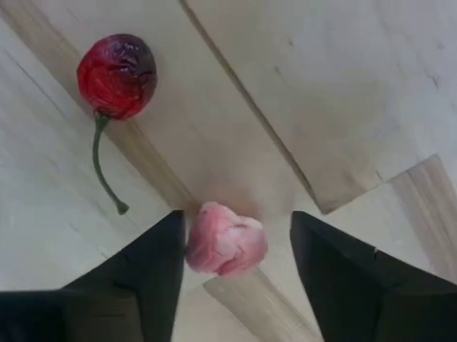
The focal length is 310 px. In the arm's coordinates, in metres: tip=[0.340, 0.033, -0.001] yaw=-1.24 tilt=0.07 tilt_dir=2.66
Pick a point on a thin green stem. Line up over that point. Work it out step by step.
Thin green stem: at (97, 153)
Spot straight below the gripper: (247, 225)
Error right in the picture ≈ -0.052 m
Error up in the picture ≈ 0.024 m
Picture right, in the arm's axes = (cos(yaw), sin(yaw)) = (cos(-1.24), sin(-1.24)) = (0.325, -0.946)
Picture up, in the arm's axes = (-sin(yaw), cos(yaw)) = (0.946, 0.325)
Move = error right × picture right + error up × picture up = -0.052 × (0.325, -0.946) + 0.024 × (0.946, 0.325) = (0.006, 0.057) m
New position = tip + move = (0.340, 0.033) + (0.006, 0.057) = (0.346, 0.090) m
Length of the move = √(0.006² + 0.057²) = 0.057 m
Lined up before moving (within 0.02 m)? 0.057 ≥ 0.02, so no
